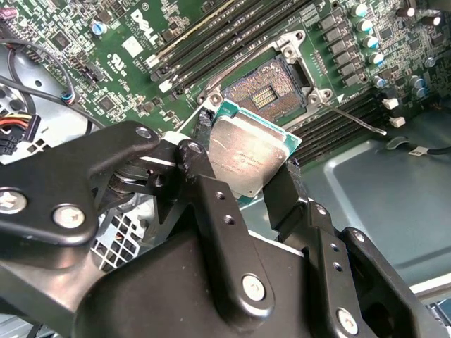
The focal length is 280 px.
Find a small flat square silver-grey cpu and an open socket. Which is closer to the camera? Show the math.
Small flat square silver-grey cpu: pixel (246, 158), depth ≈ 14.4 cm
Open socket: pixel (271, 87), depth ≈ 23.8 cm
Comparison: 14.4 < 23.8
Answer: small flat square silver-grey cpu
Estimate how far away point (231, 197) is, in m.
0.09
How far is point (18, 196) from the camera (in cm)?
6.1
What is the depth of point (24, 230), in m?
0.06
